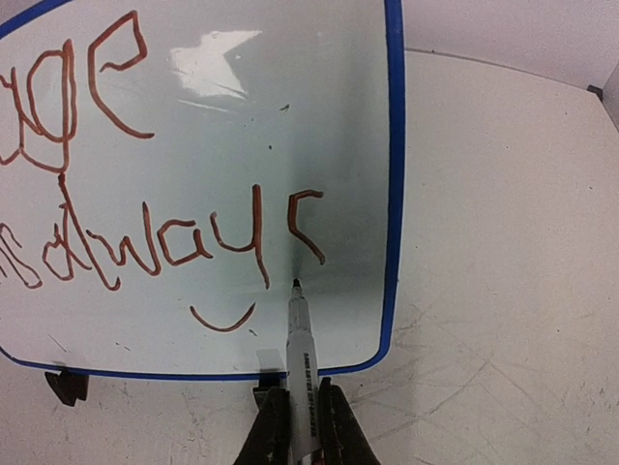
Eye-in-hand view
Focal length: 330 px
Q: Has the white marker located at x=300, y=349 got more than 70 mm of space between it and the camera?
A: yes
Q: If you measured straight from point x=230, y=56 to the white marker located at x=300, y=349 with a ruler, what would you get?
A: 101 mm
Q: Which object, point x=467, y=304 or point x=423, y=409, has more distance to the camera?
A: point x=467, y=304
Q: What's the distance to point x=65, y=68 from the camera position?
A: 94 mm
Q: Need the closer of point x=50, y=140 and point x=38, y=407 to the camera.
A: point x=50, y=140
Q: Check whether the distance from the camera to point x=230, y=56 is below 40 mm.
A: no
Q: Quick one: depth of point x=60, y=315?
A: 162 mm
